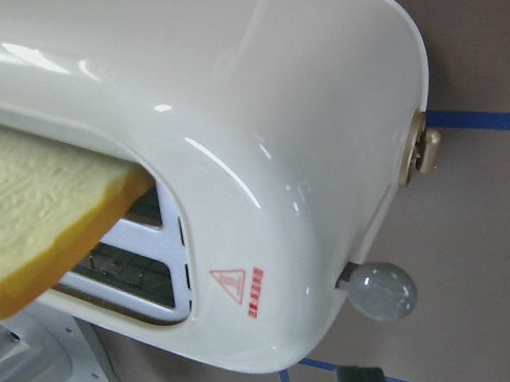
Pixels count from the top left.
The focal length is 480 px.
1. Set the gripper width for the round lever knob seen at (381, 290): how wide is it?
0.023 m
